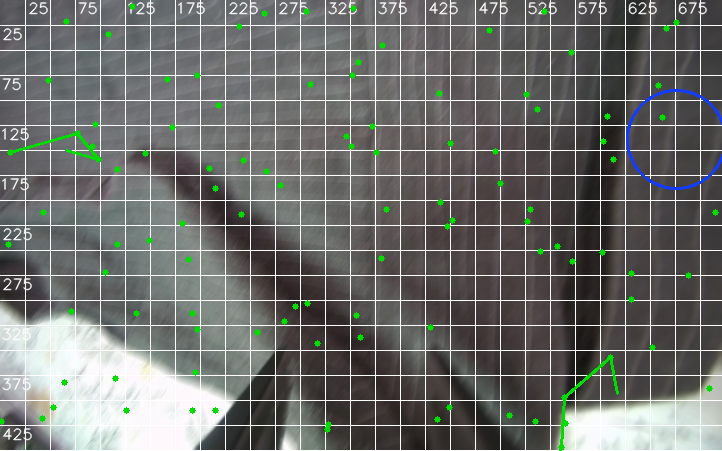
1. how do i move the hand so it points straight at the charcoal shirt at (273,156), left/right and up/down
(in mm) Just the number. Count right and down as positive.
(-50, -49)
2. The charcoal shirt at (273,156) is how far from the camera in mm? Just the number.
160
